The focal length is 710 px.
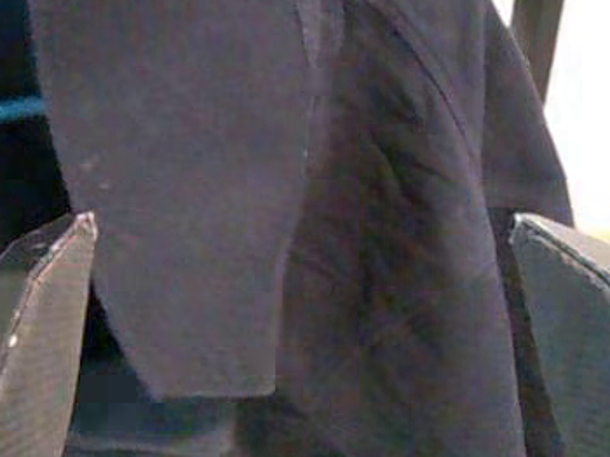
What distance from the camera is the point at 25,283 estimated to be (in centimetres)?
8.5

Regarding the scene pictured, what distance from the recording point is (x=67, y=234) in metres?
0.10

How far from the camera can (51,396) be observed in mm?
88

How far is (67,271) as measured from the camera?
0.10 metres

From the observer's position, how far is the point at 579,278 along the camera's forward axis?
0.10 m

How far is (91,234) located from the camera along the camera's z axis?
0.11 meters

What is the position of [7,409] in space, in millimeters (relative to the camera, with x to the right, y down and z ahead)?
(-31, 19, 75)

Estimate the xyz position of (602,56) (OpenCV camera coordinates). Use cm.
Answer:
(40.1, -23.4, 96.9)

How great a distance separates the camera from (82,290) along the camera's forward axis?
0.10 metres

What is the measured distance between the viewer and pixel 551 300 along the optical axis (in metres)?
0.10

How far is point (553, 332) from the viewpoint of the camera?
0.10 metres
